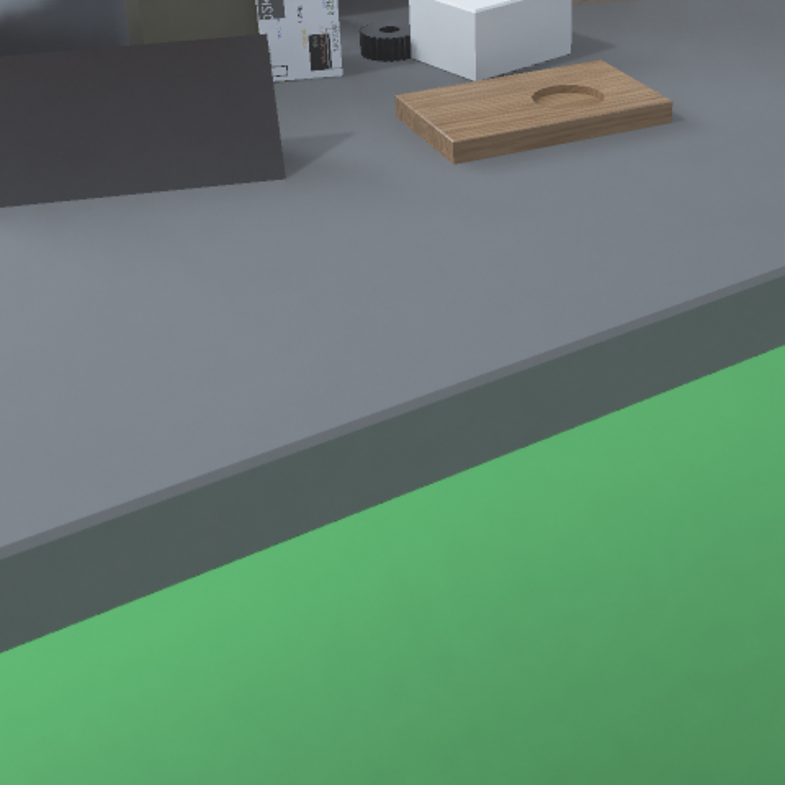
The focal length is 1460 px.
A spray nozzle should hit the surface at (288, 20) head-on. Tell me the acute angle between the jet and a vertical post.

around 90°

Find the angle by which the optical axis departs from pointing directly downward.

around 59°

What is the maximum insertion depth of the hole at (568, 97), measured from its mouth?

around 0.3 centimeters

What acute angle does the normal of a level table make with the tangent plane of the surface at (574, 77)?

around 89°

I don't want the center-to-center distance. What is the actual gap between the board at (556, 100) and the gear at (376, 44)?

around 6.5 centimeters

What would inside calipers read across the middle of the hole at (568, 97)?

around 2.9 centimeters

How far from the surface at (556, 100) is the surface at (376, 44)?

around 10.5 centimeters

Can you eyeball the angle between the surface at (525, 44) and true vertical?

around 0°

